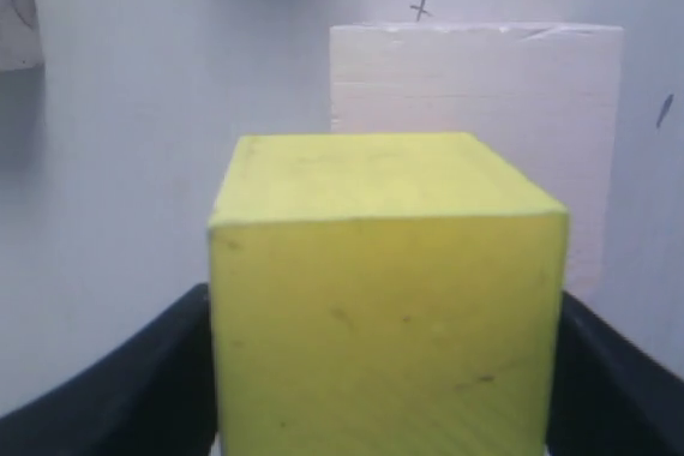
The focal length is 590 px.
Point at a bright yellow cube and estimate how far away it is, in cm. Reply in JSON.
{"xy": [388, 265], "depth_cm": 8.5}
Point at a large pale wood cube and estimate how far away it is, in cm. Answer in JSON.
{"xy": [532, 88], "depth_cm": 16.3}
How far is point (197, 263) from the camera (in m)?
0.277
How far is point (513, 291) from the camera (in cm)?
8.9
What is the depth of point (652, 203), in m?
0.247
